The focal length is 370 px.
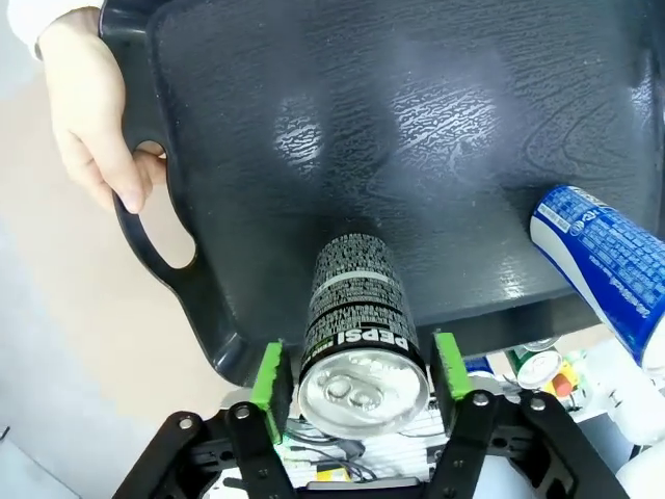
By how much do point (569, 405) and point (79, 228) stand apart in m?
1.057

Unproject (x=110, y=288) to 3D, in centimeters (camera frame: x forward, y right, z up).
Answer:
(46.9, -32.8, -3.1)

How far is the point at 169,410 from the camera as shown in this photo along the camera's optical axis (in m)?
0.585

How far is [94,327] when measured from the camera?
504 mm

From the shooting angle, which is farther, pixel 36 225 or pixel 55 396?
pixel 55 396

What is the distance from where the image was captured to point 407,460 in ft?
2.836

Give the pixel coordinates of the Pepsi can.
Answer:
[358,312]

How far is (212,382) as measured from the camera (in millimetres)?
546

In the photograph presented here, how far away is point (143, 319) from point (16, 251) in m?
0.259

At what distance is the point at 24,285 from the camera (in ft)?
1.535

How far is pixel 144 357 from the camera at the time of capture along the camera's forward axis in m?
0.527

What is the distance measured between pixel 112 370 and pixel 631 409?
3.117 ft

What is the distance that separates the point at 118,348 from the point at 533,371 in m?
0.583

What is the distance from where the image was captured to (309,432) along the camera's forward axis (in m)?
0.773

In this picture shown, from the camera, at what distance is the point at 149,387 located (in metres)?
0.559

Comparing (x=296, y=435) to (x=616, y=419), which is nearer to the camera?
(x=616, y=419)

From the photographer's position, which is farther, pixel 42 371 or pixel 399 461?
pixel 399 461

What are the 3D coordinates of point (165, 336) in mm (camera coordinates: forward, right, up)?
(505, -255, -102)
